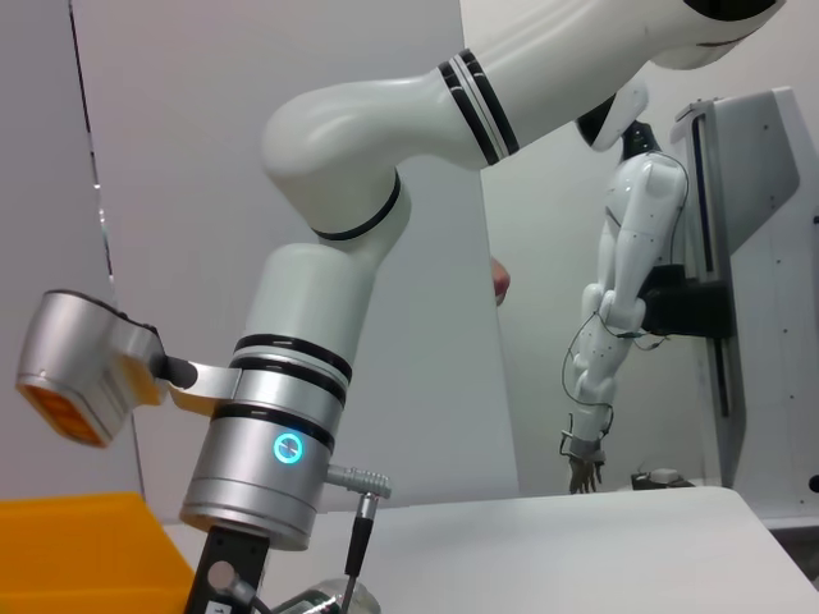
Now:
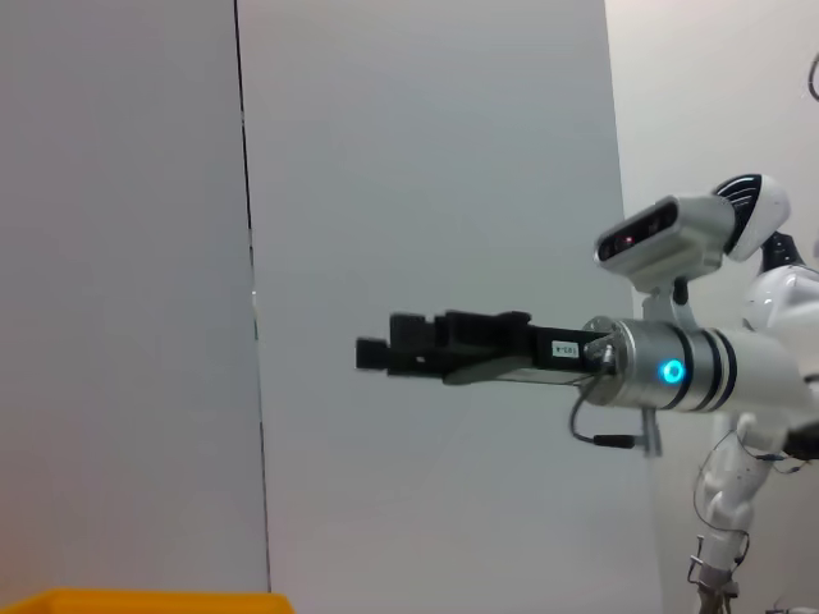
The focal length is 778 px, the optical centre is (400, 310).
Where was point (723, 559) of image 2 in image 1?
[591, 431]
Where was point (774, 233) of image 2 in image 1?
[634, 122]
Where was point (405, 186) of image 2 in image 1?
[251, 79]
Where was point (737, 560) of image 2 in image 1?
[603, 431]
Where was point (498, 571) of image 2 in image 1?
[367, 456]
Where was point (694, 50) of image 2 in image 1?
out of view
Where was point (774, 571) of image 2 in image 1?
[638, 438]
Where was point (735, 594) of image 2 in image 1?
[602, 461]
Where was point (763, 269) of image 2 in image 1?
[623, 157]
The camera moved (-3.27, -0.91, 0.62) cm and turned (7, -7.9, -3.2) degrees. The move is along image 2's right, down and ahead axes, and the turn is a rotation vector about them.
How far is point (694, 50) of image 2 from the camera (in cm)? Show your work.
Match in image 1: out of view, so can't triangulate
Depth ≈ 246.0 cm
